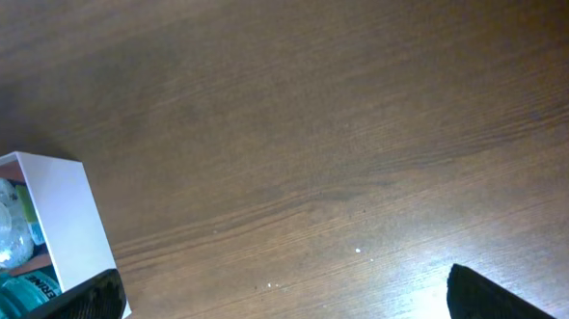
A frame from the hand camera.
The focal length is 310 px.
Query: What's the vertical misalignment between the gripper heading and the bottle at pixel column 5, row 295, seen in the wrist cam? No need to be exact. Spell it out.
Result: down by thirteen centimetres
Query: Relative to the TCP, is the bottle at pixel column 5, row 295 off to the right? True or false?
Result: false
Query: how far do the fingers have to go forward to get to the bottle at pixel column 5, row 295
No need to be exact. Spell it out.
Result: twelve centimetres
